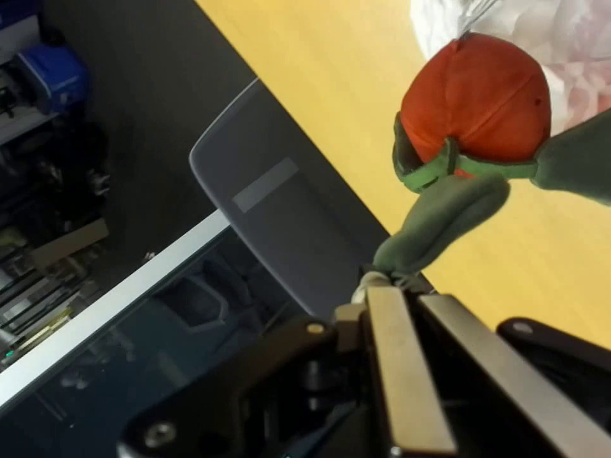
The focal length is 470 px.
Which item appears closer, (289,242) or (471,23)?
(471,23)

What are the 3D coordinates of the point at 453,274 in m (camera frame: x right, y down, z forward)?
(0.238, 0.074, 0.756)

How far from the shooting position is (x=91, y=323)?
1918 mm

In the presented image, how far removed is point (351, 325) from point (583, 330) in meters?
0.64

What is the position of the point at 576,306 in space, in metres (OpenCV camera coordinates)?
(0.362, 0.105, 0.628)

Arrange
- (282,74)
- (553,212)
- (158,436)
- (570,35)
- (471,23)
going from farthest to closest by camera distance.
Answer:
(282,74) > (553,212) > (570,35) > (471,23) > (158,436)

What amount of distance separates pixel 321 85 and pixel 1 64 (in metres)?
3.37

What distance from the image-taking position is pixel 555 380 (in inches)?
4.31

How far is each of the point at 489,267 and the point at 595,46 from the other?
34.9cm

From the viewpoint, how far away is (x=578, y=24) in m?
0.42

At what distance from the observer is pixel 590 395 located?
0.11m

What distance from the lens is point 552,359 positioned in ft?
0.37

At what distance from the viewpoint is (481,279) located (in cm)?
72.0

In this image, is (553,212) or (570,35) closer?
(570,35)

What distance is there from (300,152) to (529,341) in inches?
29.37

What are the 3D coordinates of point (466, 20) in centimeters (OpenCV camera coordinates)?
(11.7, -15.3, 34.3)

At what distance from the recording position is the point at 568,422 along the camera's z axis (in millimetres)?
79

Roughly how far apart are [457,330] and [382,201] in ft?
2.15

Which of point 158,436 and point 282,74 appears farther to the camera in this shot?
point 282,74

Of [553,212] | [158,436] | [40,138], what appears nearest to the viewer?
[158,436]

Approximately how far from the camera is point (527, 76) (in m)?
0.19

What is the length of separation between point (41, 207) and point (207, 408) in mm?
5174

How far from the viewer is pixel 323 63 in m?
0.67
